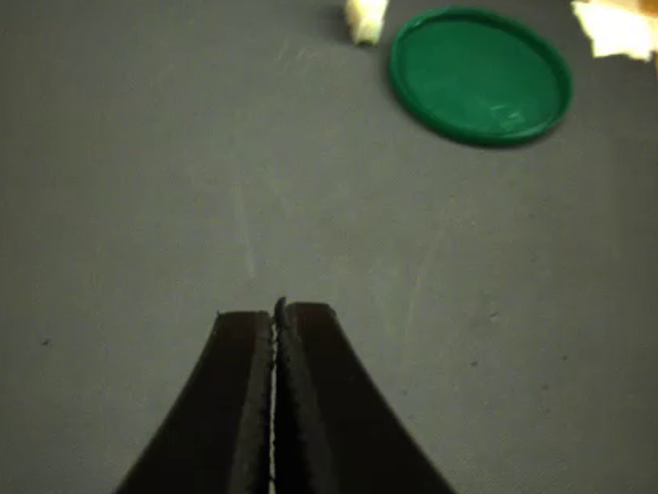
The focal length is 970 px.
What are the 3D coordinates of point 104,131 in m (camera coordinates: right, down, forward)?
(-0.081, -0.041, 0.344)

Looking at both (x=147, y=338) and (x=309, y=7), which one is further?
(x=309, y=7)

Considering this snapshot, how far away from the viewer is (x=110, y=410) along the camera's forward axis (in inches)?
11.03

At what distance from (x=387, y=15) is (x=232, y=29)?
69mm

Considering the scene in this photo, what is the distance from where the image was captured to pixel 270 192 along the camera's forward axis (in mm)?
339

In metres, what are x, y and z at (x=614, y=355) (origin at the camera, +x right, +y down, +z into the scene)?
(0.092, 0.035, 0.322)

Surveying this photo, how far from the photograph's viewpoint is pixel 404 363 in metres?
0.31

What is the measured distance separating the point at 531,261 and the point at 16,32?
0.21 meters

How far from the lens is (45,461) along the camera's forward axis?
26.8 cm

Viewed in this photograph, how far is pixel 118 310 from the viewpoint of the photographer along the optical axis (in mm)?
300

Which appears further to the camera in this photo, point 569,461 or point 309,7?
point 309,7

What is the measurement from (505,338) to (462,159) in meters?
0.08

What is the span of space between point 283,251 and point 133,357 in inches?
2.50

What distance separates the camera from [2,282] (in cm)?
30.0

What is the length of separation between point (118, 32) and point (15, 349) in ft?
0.48

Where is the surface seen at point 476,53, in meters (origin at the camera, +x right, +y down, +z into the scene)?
(0.061, -0.081, 0.410)

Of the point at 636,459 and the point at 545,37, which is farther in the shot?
the point at 545,37

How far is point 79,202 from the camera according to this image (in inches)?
12.72

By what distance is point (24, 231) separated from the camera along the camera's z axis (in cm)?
31.3

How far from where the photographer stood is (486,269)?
0.34m

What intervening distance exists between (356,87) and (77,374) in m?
0.16
